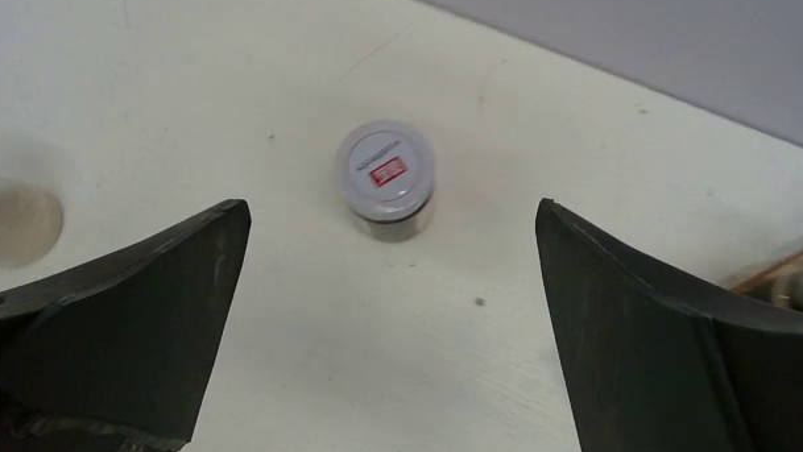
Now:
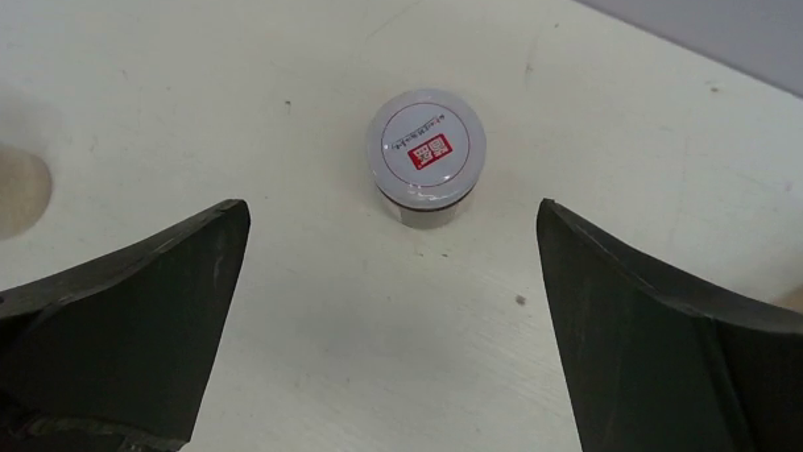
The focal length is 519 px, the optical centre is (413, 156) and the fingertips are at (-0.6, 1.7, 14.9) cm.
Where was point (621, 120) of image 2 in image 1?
[563, 140]
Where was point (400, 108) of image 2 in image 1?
[363, 136]
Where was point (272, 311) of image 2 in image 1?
[258, 319]
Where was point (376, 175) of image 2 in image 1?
[344, 194]
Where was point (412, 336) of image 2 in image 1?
[385, 338]
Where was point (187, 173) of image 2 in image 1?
[183, 201]
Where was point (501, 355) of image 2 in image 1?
[465, 351]
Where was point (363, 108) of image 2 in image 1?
[338, 138]
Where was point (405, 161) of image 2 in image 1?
[367, 180]
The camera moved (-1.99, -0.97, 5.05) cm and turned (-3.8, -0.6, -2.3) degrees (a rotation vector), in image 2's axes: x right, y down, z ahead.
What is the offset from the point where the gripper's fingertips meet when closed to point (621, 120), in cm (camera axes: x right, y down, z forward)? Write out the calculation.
Same point in image 1: (563, 140)
Lens distortion: small
With the camera's turn undone = (563, 140) rotated by (3.8, 0.6, 2.3) degrees = (571, 112)
Disparity in x = 571 - 621 = -50 px
Pixels from centre = 571 - 413 = 158 px
Depth = (focal length · move right - pixels from centre · move ahead) / disparity = (519 · (-1.99) - 158 · 5.05) / (-50) = (-1032.81 - 797.9) / (-50) = -1830.71 / (-50) = 36.6 cm
Right of the camera = (x - centre x) · depth / focal length = (621 - 413) · 36.6 / 519 = 14.7 cm
Down from the camera = (y - centre y) · depth / focal length = (120 - 156) · 36.6 / 519 = -2.5 cm
Offset = (right, down, depth) - fingertips = (14.7, -2.5, 36.6) - (-0.6, 1.7, 14.9) = (15.3, -4.2, 21.7) cm
Between the fingers? no
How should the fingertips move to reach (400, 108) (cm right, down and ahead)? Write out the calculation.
Same point in image 1: (363, 136)
Lens distortion: small
With the camera's turn undone = (363, 136) rotated by (3.8, 0.6, 2.3) degrees = (370, 100)
Disparity in x = 370 - 400 = -30 px
Pixels from centre = 370 - 413 = -43 px
Depth = (focal length · move right - pixels from centre · move ahead) / disparity = (519 · (-1.99) - (-43) · 5.05) / (-30) = (-1032.81 - (-217.15)) / (-30) = -815.66 / (-30) = 27.2 cm
Right of the camera = (x - centre x) · depth / focal length = (400 - 413) · 27.2 / 519 = -0.7 cm
Down from the camera = (y - centre y) · depth / focal length = (108 - 156) · 27.2 / 519 = -2.5 cm
Offset = (right, down, depth) - fingertips = (-0.7, -2.5, 27.2) - (-0.6, 1.7, 14.9) = (-0.1, -4.2, 12.3) cm
Between the fingers? no
